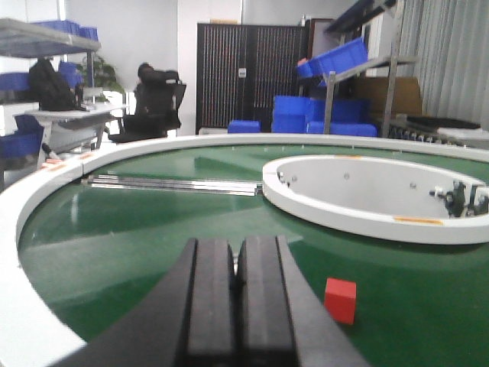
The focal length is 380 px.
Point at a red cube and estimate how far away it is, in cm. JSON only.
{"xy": [341, 300], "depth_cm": 43.6}
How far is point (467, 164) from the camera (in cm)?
140.2
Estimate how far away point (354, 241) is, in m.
0.666
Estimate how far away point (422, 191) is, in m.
1.115
